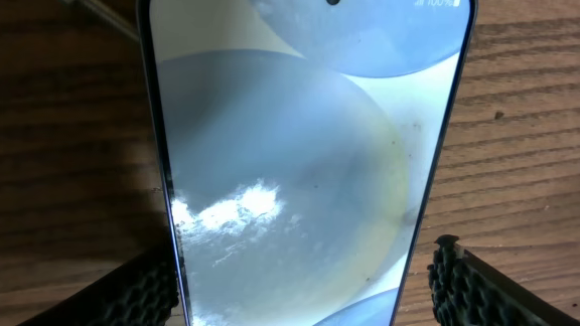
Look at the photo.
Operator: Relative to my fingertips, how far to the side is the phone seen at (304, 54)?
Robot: Seen from the wrist camera, the phone is offset from the fingertips by 0.3 cm to the right.
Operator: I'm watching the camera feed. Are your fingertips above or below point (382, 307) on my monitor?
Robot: The fingertips appear above point (382, 307) in the photo.
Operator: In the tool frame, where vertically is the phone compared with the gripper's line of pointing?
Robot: The gripper's vertical error to the phone, expressed in its own frame, is 5.9 cm up.
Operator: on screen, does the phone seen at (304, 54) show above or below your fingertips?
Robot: In the shot, the phone seen at (304, 54) is above the fingertips.
